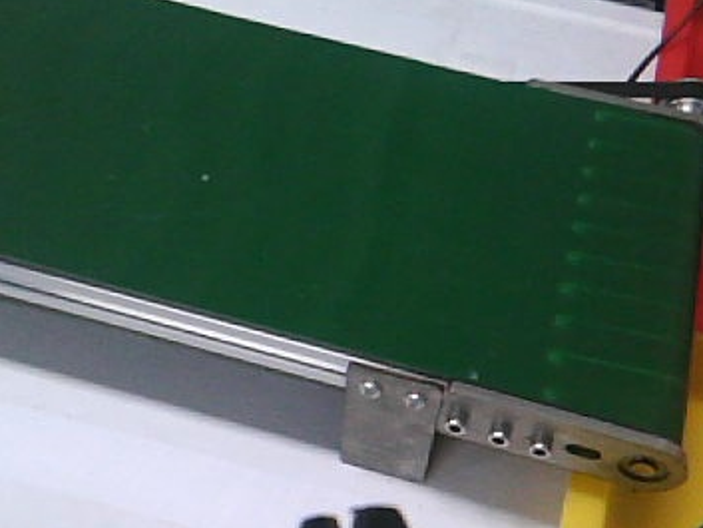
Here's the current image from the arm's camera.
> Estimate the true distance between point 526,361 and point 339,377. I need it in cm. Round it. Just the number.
6
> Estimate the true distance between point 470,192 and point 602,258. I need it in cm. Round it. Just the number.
5
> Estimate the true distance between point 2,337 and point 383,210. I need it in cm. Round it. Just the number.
17
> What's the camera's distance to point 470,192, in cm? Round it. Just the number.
37
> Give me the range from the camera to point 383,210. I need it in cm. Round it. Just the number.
36
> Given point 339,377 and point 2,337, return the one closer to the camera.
point 339,377
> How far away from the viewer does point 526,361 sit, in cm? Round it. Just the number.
33
